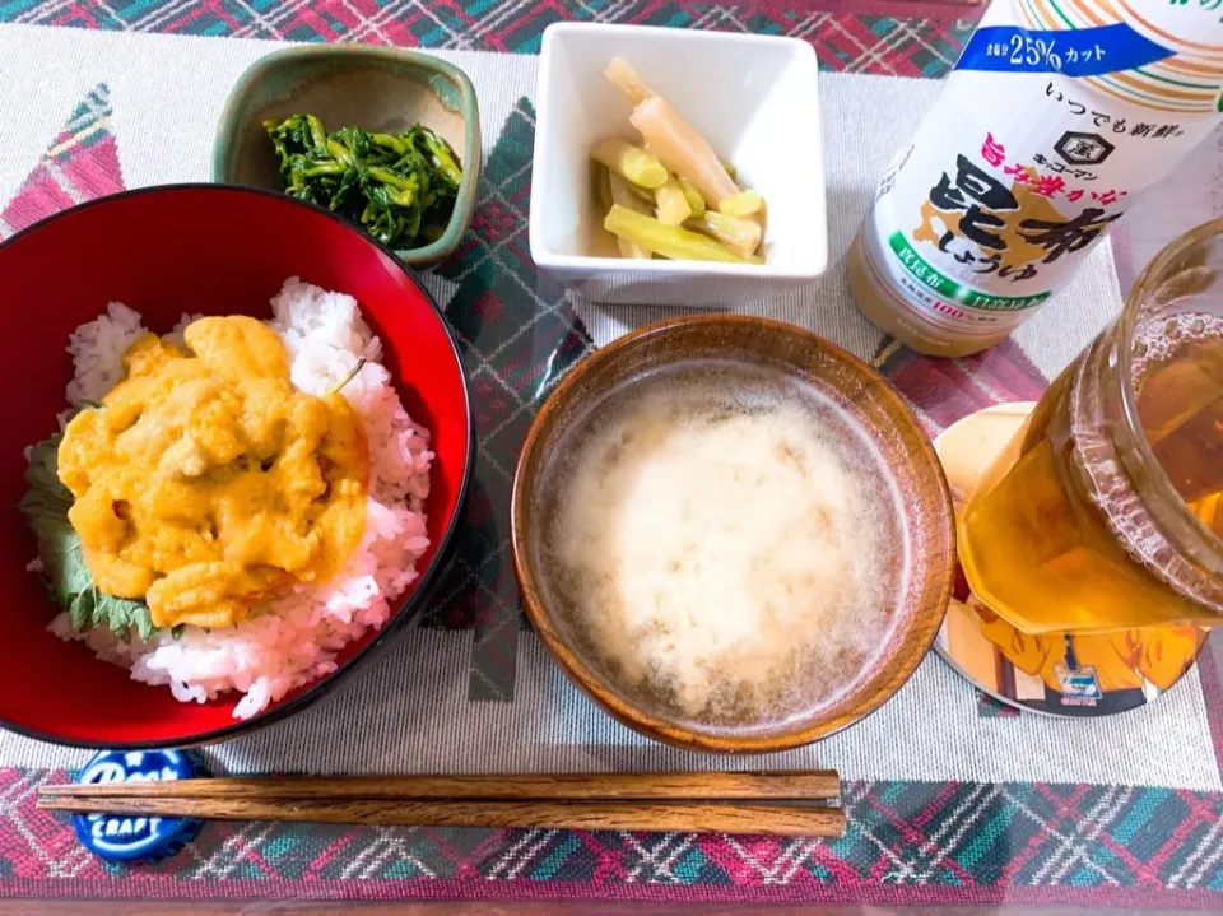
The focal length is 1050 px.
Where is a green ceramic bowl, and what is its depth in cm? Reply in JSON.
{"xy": [358, 106], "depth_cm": 34.0}
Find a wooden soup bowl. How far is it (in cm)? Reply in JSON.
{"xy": [889, 456], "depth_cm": 27.6}
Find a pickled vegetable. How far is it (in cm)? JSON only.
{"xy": [669, 238], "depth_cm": 31.4}
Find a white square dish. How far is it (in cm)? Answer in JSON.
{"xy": [719, 107], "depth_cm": 33.0}
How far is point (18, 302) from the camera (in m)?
0.282
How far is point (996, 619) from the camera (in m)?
0.302
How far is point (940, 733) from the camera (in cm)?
29.6
